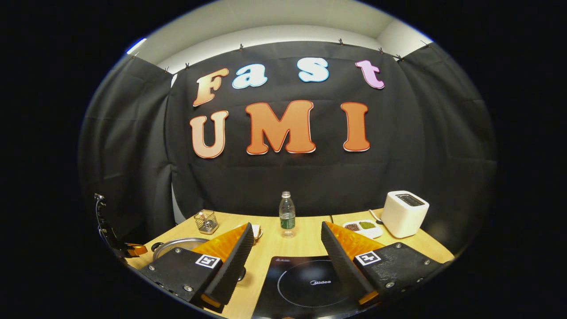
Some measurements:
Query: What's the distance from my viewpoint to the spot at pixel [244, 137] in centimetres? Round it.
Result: 75cm
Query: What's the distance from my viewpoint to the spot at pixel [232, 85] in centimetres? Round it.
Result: 69cm
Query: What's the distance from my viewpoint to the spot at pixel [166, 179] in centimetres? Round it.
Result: 82cm
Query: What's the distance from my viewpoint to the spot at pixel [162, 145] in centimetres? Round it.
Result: 78cm
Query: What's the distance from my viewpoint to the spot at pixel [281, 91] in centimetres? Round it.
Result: 66cm
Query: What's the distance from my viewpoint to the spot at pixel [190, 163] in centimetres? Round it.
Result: 84cm
